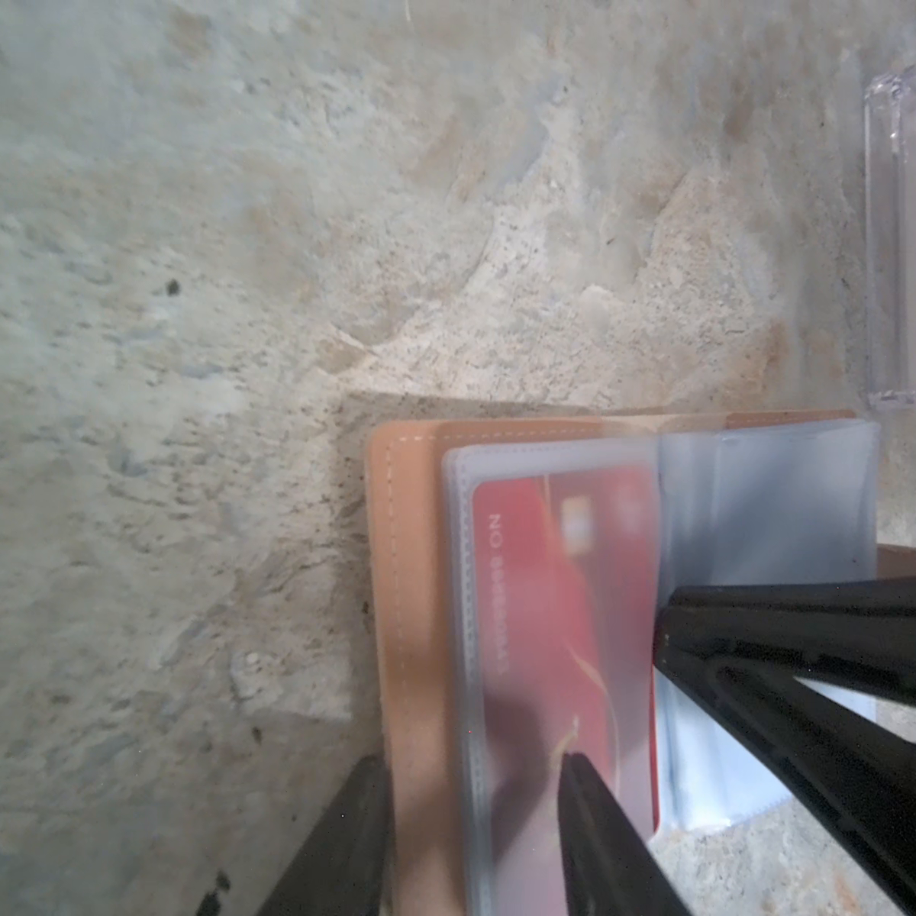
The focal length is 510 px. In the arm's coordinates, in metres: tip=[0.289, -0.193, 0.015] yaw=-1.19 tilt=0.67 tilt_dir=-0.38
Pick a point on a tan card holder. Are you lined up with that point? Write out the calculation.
Tan card holder: at (409, 571)
Where the gripper would land if it went straight down: (472, 779)
Offset right in the picture ~ -0.013 m
Offset up in the picture ~ 0.037 m
Picture right, in the arm's axes = (cos(yaw), sin(yaw)) = (cos(-1.19), sin(-1.19)) = (0.372, -0.928)
Picture up, in the arm's axes = (-sin(yaw), cos(yaw)) = (0.928, 0.372)
Move = offset right * picture right + offset up * picture up = -0.013 * (0.372, -0.928) + 0.037 * (0.928, 0.372) = (0.029, 0.026) m
Target = tip + move = (0.289, -0.193) + (0.029, 0.026) = (0.318, -0.167) m
Distance to move = sqrt(0.029**2 + 0.026**2) = 0.039 m
Lined up (within 0.02 m)? 0.039 >= 0.02, so no
